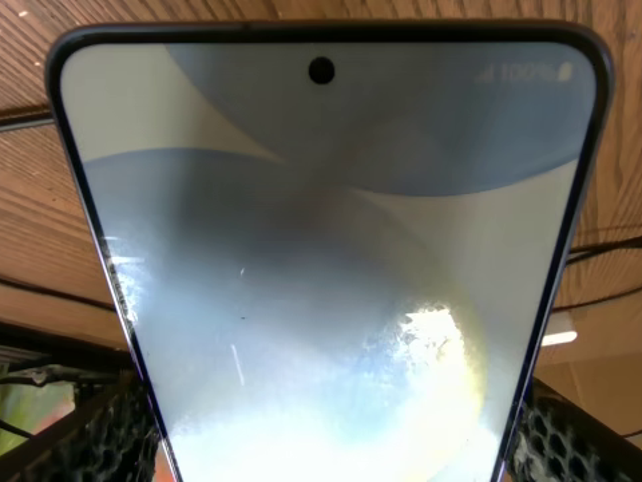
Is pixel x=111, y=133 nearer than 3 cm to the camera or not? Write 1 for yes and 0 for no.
0

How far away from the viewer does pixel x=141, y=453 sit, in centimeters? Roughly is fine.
8 cm

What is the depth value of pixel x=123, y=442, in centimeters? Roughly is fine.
8 cm

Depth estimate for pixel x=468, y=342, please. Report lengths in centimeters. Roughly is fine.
8 cm

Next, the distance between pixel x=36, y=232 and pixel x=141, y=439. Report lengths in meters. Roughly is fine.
0.22 m

